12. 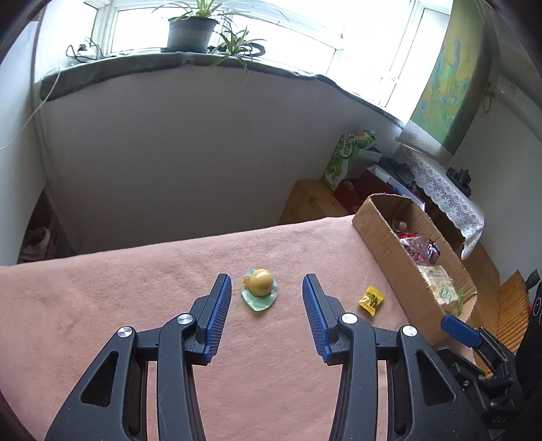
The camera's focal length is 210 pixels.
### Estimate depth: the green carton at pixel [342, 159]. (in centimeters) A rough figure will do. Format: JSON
{"answer_cm": 81}

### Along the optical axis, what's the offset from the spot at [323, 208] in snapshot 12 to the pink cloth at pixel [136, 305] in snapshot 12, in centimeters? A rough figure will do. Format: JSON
{"answer_cm": -63}

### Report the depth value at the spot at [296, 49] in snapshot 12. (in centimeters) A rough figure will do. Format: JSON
{"answer_cm": 104}

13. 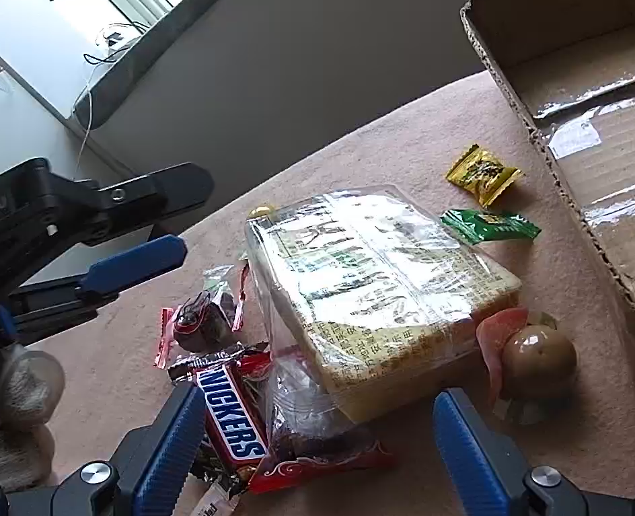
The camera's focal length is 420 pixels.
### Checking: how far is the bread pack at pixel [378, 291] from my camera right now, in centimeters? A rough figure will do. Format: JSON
{"answer_cm": 15}

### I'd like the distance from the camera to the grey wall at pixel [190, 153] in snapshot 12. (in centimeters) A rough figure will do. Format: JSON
{"answer_cm": 57}

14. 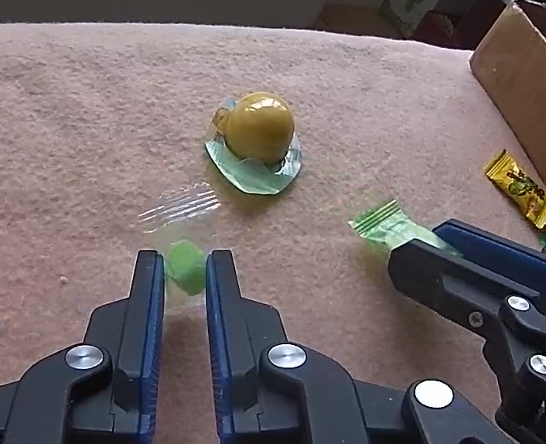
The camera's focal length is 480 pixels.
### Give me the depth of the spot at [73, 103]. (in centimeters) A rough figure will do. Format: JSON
{"answer_cm": 16}

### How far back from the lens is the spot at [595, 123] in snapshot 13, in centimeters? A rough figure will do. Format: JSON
{"answer_cm": 18}

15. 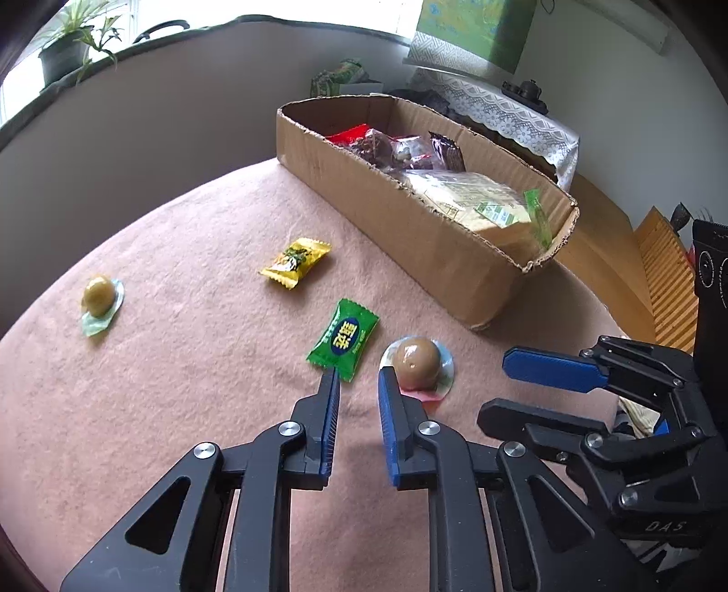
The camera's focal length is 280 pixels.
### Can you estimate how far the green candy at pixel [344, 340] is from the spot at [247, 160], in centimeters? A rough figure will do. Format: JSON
{"answer_cm": 72}

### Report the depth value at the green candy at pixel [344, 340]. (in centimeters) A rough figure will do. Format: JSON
{"answer_cm": 15}

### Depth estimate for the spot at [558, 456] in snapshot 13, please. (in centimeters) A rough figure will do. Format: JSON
{"answer_cm": 11}

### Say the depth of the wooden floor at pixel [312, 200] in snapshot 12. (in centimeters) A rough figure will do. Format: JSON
{"answer_cm": 82}

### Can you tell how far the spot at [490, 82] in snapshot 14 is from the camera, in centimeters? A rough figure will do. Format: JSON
{"answer_cm": 29}

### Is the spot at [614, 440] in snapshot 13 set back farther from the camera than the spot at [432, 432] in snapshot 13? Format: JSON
{"answer": false}

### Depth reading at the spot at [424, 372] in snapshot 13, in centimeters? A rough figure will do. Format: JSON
{"answer_cm": 13}

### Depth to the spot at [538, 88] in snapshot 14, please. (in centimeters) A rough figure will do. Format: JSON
{"answer_cm": 25}

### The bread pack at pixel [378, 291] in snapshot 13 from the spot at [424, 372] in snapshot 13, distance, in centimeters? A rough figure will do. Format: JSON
{"answer_cm": 3}

